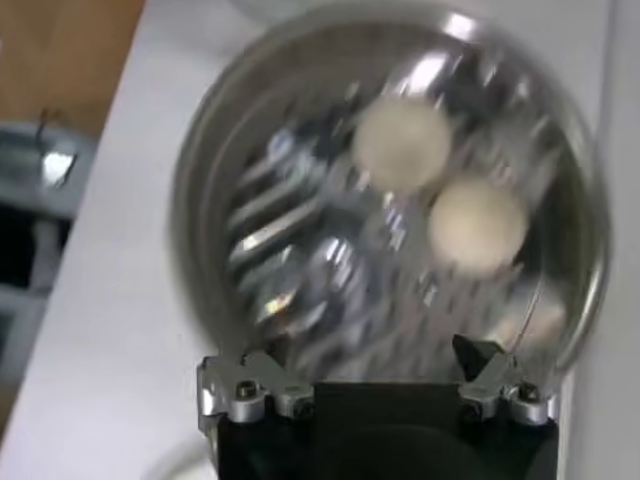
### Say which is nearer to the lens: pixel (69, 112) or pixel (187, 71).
pixel (187, 71)

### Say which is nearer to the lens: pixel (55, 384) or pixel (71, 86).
pixel (55, 384)

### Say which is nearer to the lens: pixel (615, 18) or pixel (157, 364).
pixel (157, 364)

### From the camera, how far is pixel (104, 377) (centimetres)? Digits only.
45.6

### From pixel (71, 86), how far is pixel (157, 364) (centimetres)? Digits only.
114.4

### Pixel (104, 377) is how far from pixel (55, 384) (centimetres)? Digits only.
4.8

